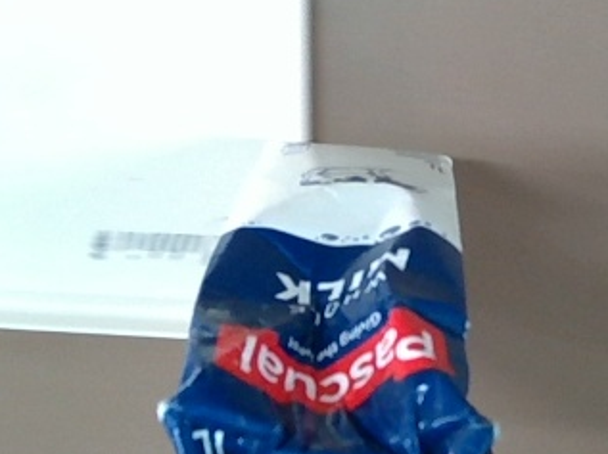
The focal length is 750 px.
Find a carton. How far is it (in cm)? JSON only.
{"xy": [336, 336], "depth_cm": 15.1}
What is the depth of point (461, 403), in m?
0.13
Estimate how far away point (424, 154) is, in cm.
34.8
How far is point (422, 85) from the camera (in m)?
0.35
